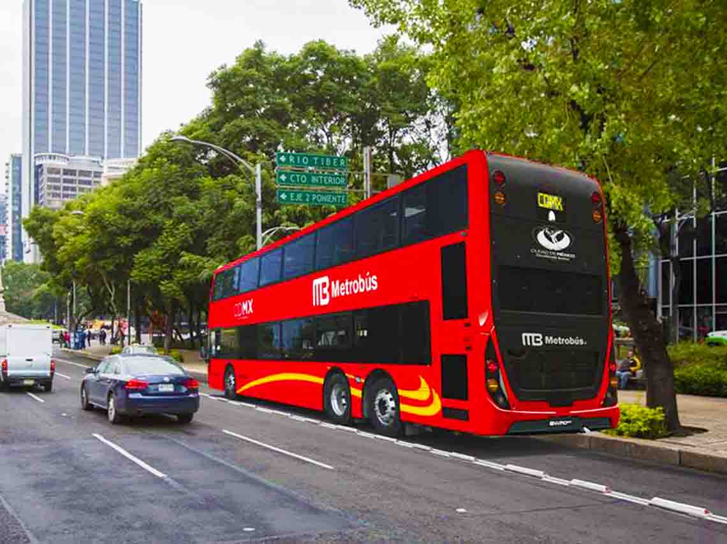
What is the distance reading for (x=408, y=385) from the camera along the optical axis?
539 inches

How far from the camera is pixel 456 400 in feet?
40.0

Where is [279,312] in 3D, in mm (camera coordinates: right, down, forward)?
(-2134, 1023, 19812)

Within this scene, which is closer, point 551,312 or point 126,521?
point 126,521

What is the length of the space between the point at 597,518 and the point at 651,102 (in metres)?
7.92

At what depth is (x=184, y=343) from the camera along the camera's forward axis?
70.9 metres

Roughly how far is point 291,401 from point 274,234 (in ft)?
62.0

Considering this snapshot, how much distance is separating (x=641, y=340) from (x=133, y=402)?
10007 mm

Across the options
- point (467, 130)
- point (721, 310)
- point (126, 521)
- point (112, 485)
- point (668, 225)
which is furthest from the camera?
point (721, 310)

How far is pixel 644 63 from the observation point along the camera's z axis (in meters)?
13.5

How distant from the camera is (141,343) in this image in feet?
181

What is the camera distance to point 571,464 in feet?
39.3

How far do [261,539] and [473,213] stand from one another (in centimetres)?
641

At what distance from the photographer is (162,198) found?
43438mm

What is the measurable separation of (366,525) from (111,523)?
2526 millimetres

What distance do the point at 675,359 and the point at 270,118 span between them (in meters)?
24.9

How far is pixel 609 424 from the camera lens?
12.7 metres

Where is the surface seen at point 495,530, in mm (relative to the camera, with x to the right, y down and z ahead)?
(1276, 2513, 7605)

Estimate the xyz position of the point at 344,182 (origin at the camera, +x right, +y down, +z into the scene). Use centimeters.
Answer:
(-66, -305, 2675)

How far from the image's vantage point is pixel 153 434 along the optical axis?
14.9 metres

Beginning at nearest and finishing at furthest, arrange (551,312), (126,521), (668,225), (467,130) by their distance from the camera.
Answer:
(126,521)
(551,312)
(467,130)
(668,225)

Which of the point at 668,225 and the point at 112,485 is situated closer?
the point at 112,485
